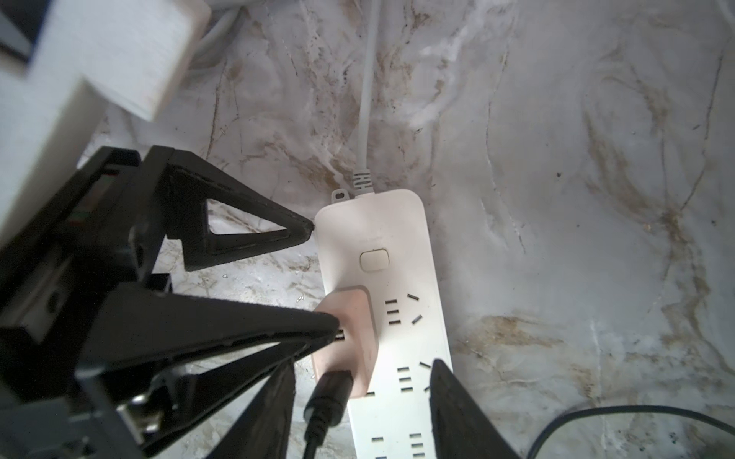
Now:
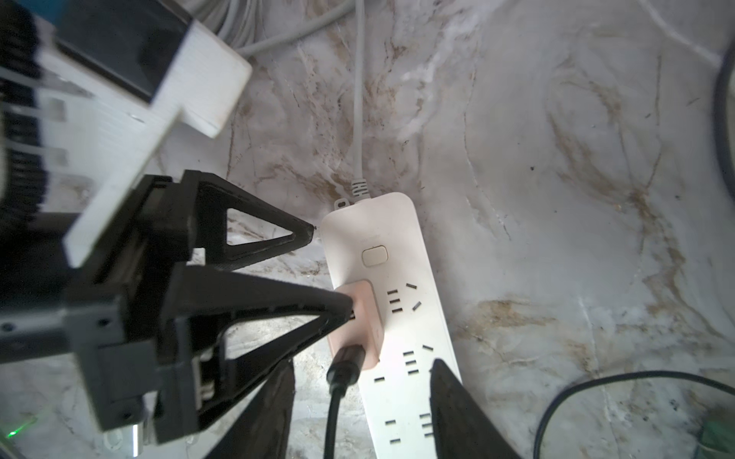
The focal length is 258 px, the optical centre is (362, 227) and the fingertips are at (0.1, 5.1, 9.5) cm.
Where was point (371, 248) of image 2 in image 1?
[371, 251]
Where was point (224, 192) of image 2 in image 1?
[200, 179]
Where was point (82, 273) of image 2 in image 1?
out of view
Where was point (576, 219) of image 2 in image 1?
[599, 236]
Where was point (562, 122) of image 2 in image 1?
[599, 124]
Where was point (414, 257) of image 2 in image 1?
[418, 265]
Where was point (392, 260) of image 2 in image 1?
[393, 266]
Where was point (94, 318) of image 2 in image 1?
out of view
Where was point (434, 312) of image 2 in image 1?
[436, 328]
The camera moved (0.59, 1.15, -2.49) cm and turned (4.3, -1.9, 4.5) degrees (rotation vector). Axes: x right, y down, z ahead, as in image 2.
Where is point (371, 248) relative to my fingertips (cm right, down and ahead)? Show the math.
Same point in image 1: (371, 251)
Lens distortion: small
Without the rotation = (371, 251) rotated by (-4.3, 1.9, -4.5) degrees = (382, 270)
Parallax in y = 270 - 248 = 22 px
Pixels from centre = 270 - 227 = 43 px
Depth = (focal length × move down - pixels from centre × move ahead) / parallax = (258 × 1.15 - 43 × (-2.49)) / 22 = (296.7 - (-107.07)) / 22 = 403.77 / 22 = 18.4 cm
Right of the camera = (x - centre x) × depth / focal length = (371 - 362) × 18.4 / 258 = 0.6 cm
Down from the camera = (y - centre y) × depth / focal length = (248 - 227) × 18.4 / 258 = 1.5 cm
Offset = (right, down, depth) - fingertips = (0.6, 1.5, 18.4) - (0.1, 5.1, 9.5) = (0.5, -3.6, 8.9) cm
Between the fingers? no
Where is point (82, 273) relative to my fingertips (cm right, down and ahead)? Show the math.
Same point in image 1: out of view, so can't triangulate
Depth by eye ≈ 8.4 cm
Right of the camera = (x - centre x) × depth / focal length = (82 - 362) × 8.4 / 258 = -9.1 cm
Down from the camera = (y - centre y) × depth / focal length = (273 - 227) × 8.4 / 258 = 1.5 cm
Offset = (right, down, depth) - fingertips = (-9.1, 1.5, 8.4) - (0.1, 5.1, 9.5) = (-9.2, -3.6, -1.1) cm
Between the fingers? no
